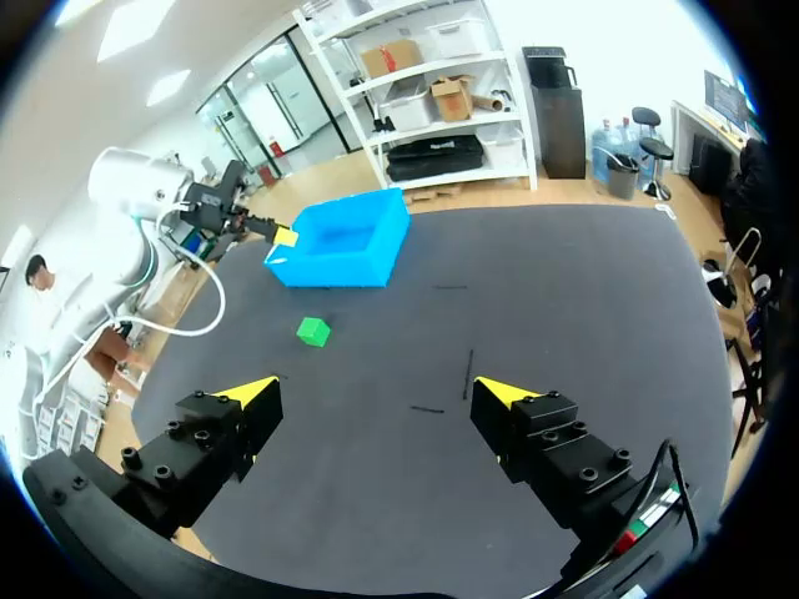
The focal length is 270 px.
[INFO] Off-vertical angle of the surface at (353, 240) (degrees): 88
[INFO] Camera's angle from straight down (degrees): 43
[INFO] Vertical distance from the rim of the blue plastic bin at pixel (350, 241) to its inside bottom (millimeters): 70
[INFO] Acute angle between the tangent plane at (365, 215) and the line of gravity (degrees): 5
